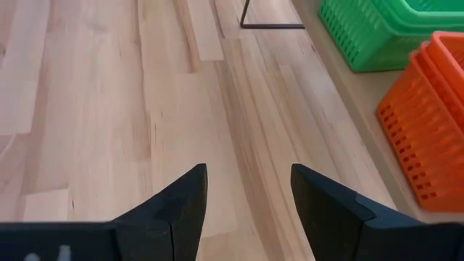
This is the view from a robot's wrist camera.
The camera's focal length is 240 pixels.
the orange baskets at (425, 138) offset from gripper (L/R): 12.2 centimeters right
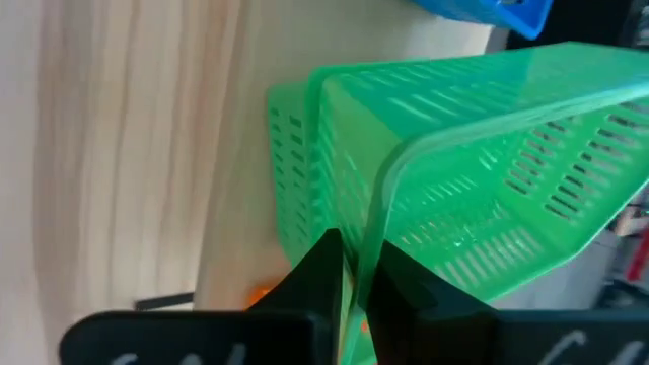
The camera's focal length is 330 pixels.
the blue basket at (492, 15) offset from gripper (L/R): 7.5 centimeters right
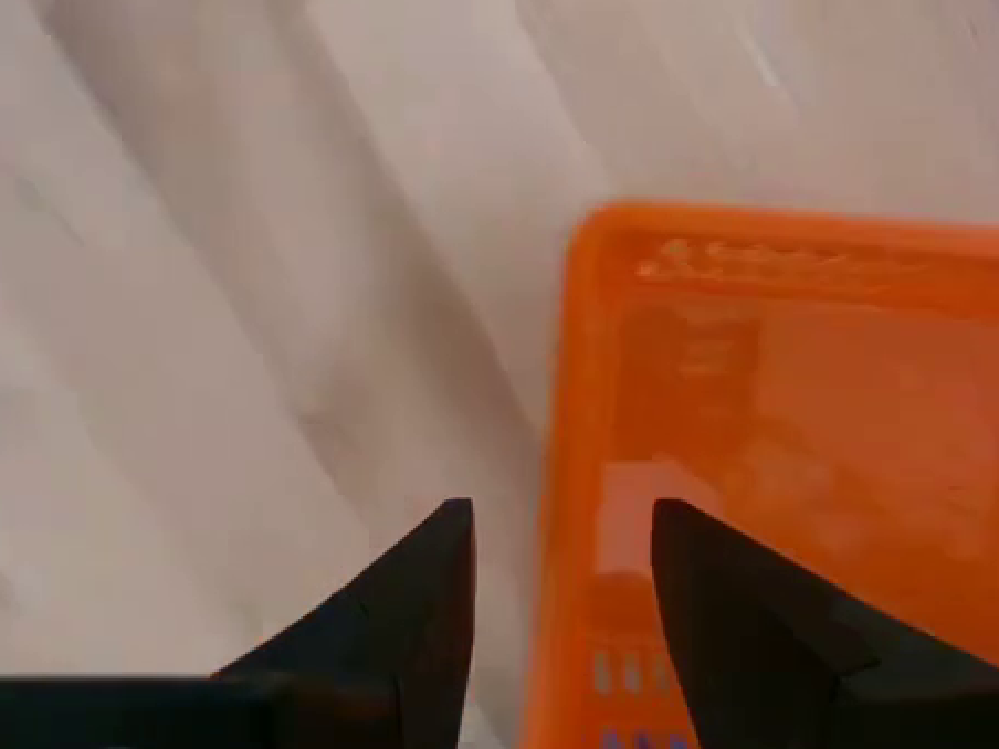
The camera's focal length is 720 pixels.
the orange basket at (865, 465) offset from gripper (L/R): 7.2 centimeters right
